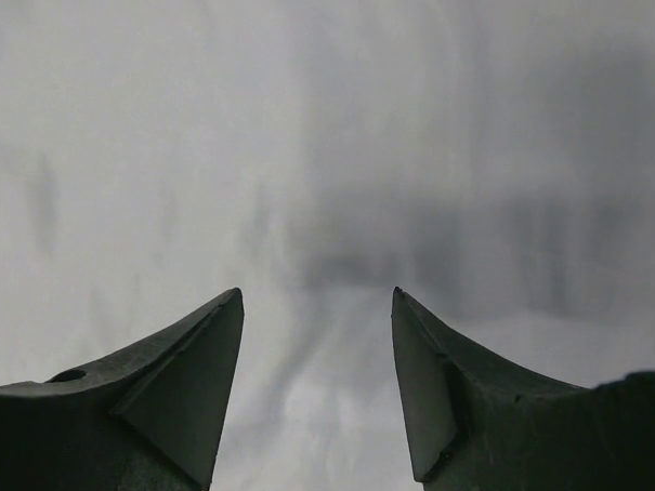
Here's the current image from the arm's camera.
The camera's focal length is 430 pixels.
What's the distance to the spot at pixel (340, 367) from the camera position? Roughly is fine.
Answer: 7 inches.
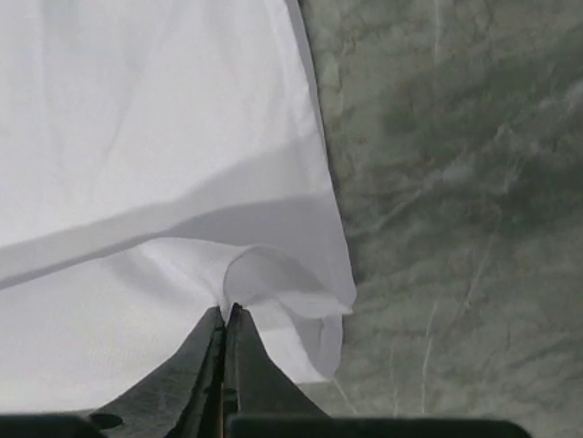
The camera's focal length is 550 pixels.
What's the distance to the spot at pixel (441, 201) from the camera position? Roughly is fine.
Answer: 7 inches.
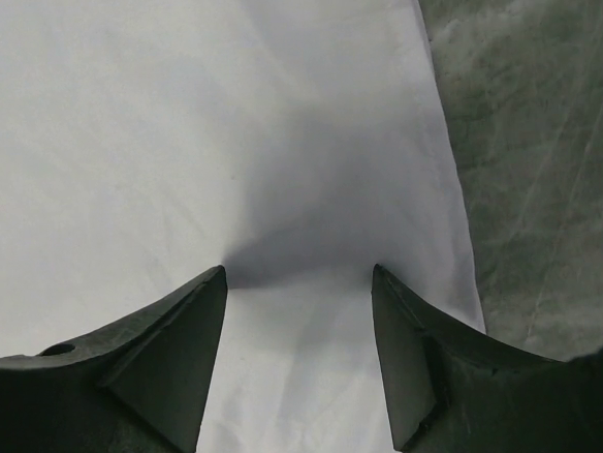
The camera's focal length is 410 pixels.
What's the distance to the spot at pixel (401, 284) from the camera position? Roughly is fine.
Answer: 5 inches.
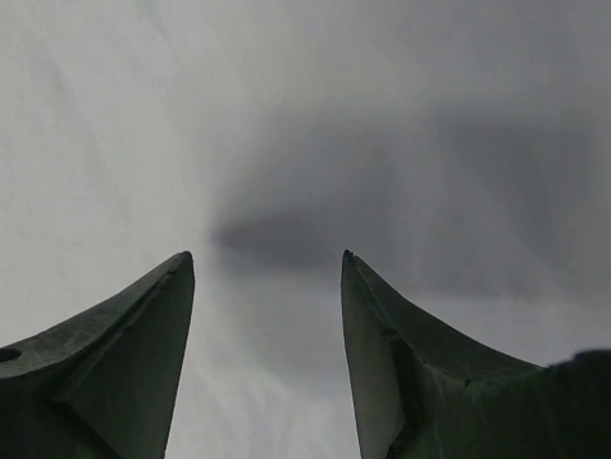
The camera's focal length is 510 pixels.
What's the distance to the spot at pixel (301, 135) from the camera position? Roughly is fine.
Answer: 6 inches.
